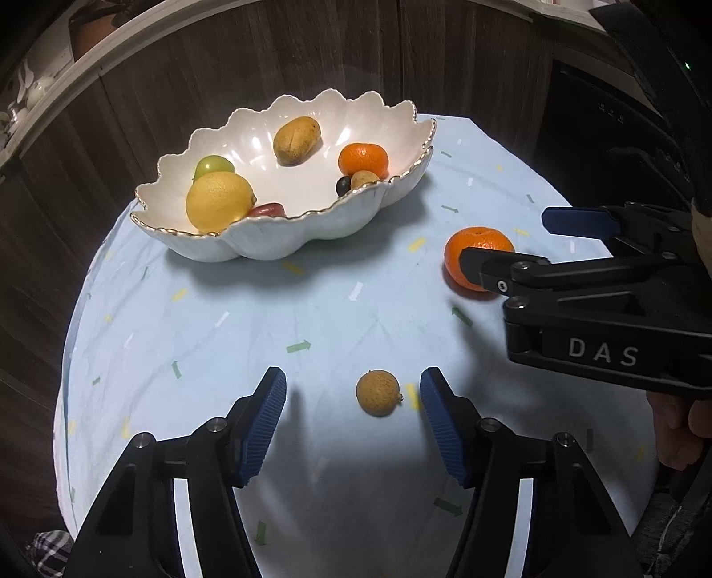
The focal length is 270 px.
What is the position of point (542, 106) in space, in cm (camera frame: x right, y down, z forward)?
(49.3, -50.9, 43.7)

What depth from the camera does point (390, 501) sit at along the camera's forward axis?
10.7 centimetres

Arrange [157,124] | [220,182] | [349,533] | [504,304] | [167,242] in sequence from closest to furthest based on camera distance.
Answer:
[504,304]
[349,533]
[167,242]
[220,182]
[157,124]

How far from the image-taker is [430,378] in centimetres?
10.6

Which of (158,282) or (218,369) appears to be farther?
(158,282)

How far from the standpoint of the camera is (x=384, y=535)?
0.10 meters

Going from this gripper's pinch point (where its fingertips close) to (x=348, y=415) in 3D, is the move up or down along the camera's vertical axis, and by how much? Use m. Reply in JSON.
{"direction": "down", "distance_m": 0.025}

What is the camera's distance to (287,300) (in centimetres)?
18.1

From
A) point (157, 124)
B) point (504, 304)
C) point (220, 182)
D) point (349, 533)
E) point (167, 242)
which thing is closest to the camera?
point (504, 304)

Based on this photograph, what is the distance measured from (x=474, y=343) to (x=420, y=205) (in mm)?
134

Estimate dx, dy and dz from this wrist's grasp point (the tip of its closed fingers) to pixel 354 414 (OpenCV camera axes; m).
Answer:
(0.001, 0.024, 0.005)

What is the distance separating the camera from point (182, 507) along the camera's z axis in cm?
10.2

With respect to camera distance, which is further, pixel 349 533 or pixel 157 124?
pixel 157 124

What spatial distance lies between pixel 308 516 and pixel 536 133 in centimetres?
87.0

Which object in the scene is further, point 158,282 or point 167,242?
point 158,282

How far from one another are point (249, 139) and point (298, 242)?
22.9 cm

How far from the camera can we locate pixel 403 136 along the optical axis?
22.8cm

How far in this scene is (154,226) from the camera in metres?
0.17

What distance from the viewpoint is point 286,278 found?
7.54 inches

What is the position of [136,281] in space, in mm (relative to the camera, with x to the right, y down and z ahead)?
(-210, -20, 204)

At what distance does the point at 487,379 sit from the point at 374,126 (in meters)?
0.28

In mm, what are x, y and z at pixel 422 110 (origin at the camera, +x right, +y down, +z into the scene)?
(155, -428, 488)

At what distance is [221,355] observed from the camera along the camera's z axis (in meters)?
0.16

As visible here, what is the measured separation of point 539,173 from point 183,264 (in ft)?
2.76

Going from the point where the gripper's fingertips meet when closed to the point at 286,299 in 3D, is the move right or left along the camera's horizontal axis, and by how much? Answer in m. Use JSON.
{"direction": "left", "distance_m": 0.044}

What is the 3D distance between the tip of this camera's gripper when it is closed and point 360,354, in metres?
0.03

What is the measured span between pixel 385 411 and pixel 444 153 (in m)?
0.29
